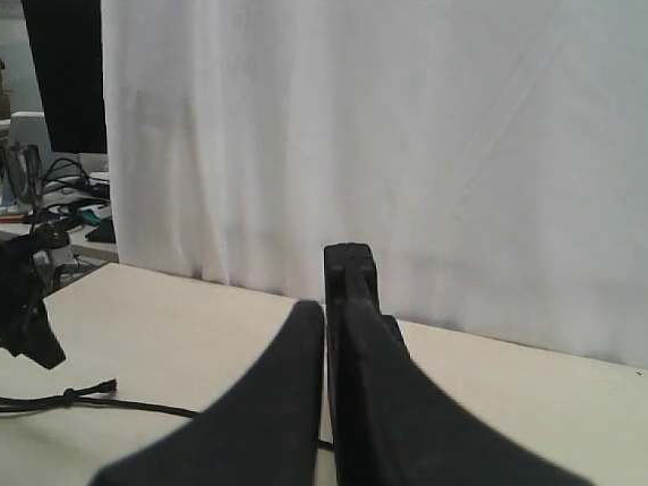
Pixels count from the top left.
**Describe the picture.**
A black gripper is over a pale tabletop with a black cable on it, in front of a white curtain, with cluttered equipment at the left.

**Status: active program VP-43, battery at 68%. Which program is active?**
VP-43

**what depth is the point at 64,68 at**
Roughly 1307mm.

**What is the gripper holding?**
Nothing that can be clearly seen

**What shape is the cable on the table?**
Long and thin

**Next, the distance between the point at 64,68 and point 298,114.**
Roughly 753mm.

